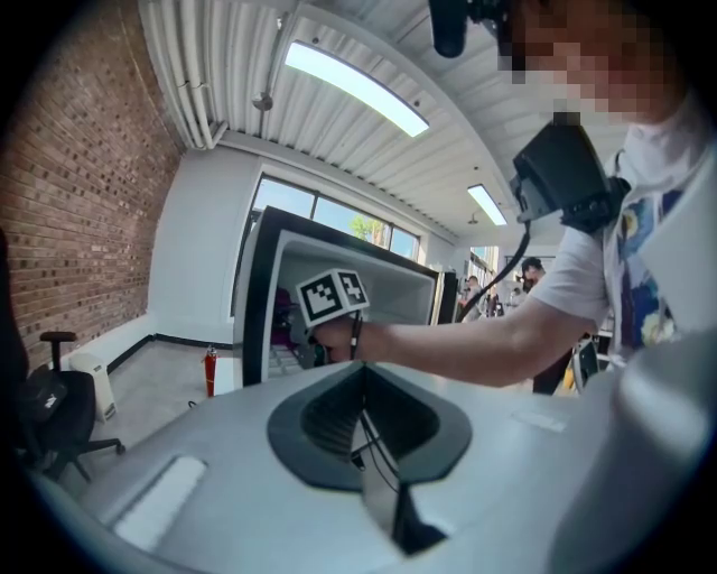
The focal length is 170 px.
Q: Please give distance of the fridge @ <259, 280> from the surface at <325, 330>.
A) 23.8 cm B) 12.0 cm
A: B
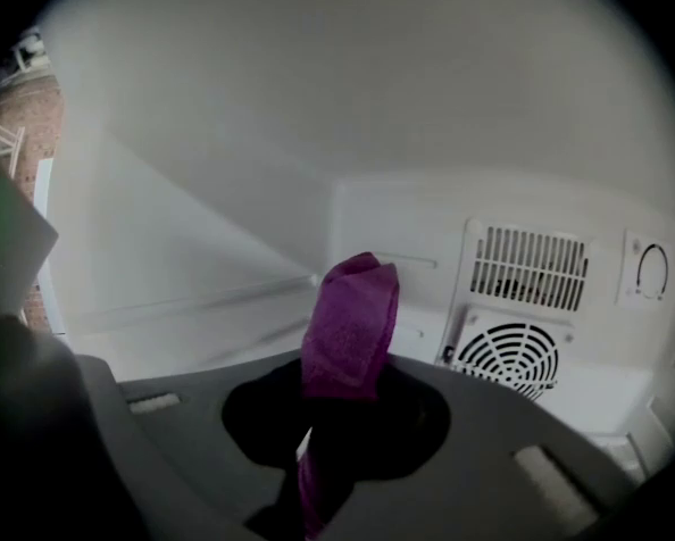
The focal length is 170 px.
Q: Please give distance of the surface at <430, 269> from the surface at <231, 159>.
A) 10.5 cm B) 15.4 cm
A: B
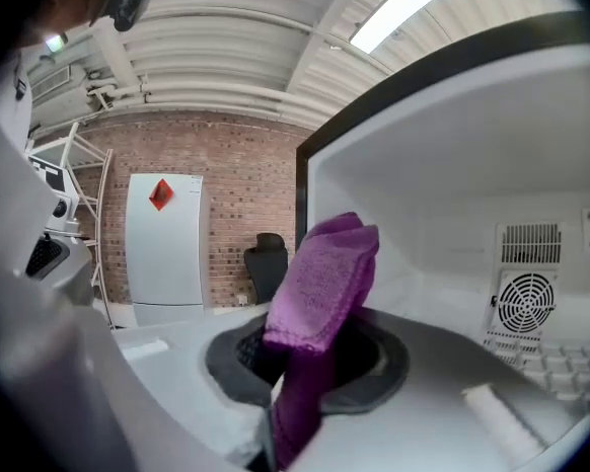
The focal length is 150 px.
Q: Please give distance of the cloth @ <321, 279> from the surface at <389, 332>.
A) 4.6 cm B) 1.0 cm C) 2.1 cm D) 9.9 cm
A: A
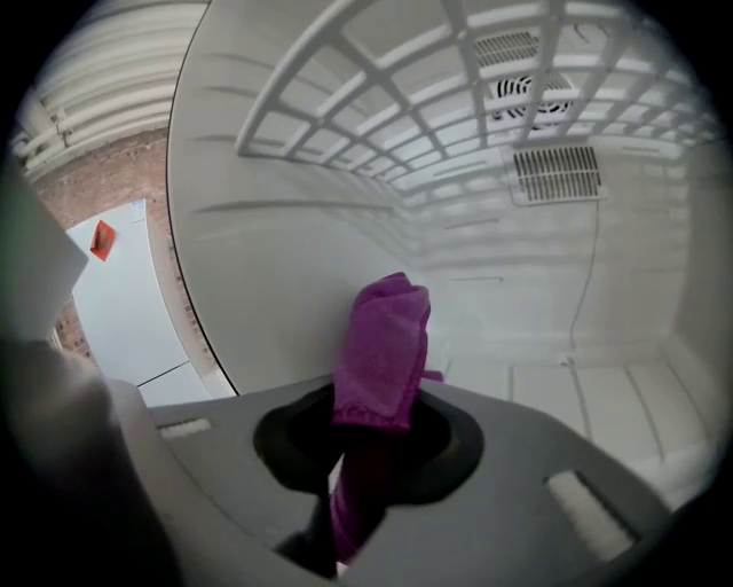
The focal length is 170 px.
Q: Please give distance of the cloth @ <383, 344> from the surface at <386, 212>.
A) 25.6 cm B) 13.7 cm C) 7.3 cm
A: B
